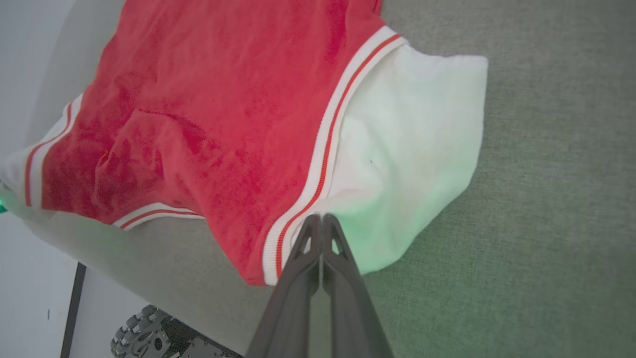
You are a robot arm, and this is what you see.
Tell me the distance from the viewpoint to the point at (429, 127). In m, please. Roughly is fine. 0.12 m.
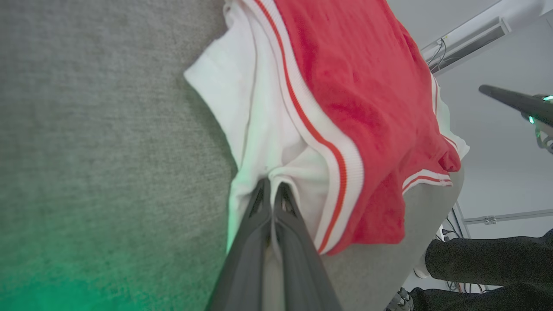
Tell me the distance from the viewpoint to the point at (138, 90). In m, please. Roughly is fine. 0.07 m.
